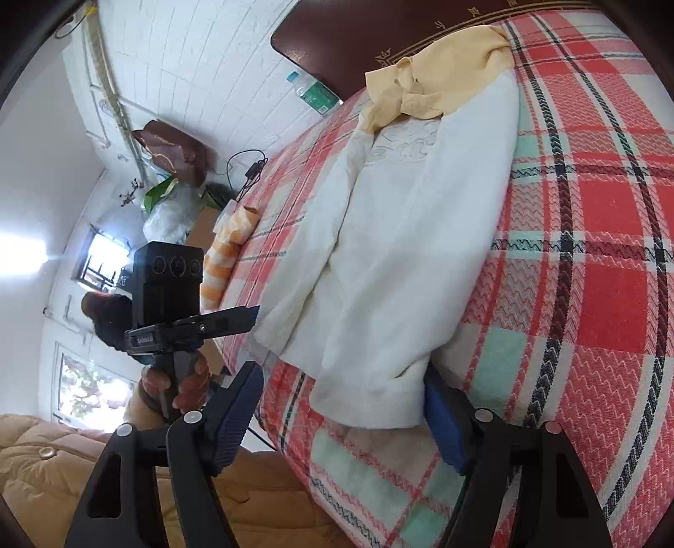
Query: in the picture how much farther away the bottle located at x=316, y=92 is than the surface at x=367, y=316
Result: It's 13.3 inches farther away.
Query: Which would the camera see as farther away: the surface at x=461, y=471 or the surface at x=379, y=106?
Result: Farther: the surface at x=379, y=106
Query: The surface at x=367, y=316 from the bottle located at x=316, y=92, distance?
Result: That's roughly 23.8 inches.
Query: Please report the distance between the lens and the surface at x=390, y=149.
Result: Its depth is about 8.4 inches.
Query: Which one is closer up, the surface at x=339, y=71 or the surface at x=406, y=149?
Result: The surface at x=406, y=149 is closest.
